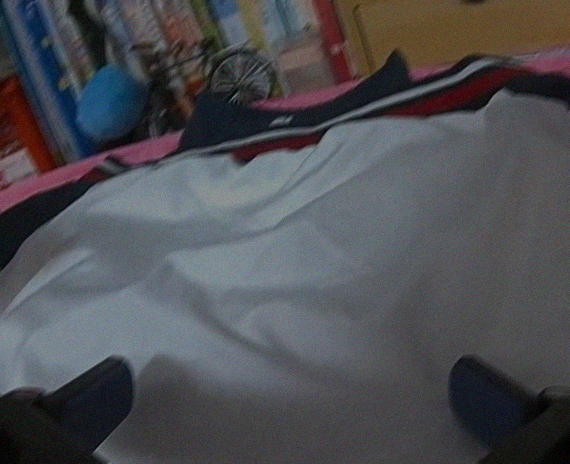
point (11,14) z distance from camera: 47.0 cm
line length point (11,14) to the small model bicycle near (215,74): 24.9 cm
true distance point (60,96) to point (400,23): 37.1 cm
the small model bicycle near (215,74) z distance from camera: 50.6 cm
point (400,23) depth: 41.1 cm
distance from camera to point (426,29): 40.6 cm
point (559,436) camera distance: 7.0 cm
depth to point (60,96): 52.0 cm
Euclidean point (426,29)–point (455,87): 15.7 cm
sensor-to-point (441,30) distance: 40.3 cm
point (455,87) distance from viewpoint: 28.0 cm
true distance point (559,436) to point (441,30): 40.3 cm
